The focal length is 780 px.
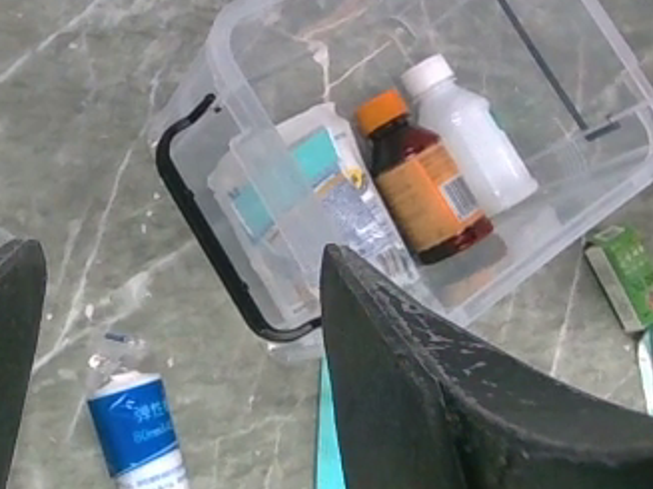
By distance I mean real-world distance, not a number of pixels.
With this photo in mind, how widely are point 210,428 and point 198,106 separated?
16.4cm

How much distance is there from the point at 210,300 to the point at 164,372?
45 mm

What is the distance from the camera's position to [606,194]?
397mm

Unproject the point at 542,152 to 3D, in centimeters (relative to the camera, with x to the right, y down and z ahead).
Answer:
(12.9, -5.7, 49.3)

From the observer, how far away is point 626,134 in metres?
0.436

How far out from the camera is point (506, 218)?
0.492m

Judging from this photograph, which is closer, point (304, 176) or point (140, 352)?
point (304, 176)

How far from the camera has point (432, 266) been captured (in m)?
0.479

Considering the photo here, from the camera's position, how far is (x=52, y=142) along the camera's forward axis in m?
0.393

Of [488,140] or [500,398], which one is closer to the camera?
[500,398]

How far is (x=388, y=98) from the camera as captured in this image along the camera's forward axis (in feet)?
1.491

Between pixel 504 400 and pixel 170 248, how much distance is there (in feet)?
1.127

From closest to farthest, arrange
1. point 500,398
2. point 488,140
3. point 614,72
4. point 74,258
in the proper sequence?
point 500,398 → point 74,258 → point 614,72 → point 488,140

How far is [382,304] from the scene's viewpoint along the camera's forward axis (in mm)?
113

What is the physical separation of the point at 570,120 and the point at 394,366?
405 millimetres

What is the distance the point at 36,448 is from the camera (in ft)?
1.178

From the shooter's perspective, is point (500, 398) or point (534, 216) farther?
point (534, 216)

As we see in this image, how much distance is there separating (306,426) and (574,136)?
0.223 metres

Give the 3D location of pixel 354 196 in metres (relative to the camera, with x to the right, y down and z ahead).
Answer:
(0.014, -0.027, 0.433)

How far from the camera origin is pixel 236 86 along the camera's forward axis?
1.032 ft

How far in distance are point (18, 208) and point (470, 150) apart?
0.838ft

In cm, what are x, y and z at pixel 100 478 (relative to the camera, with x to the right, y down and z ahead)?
(-10.7, 11.1, 37.0)

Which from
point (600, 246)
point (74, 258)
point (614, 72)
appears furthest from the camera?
point (600, 246)
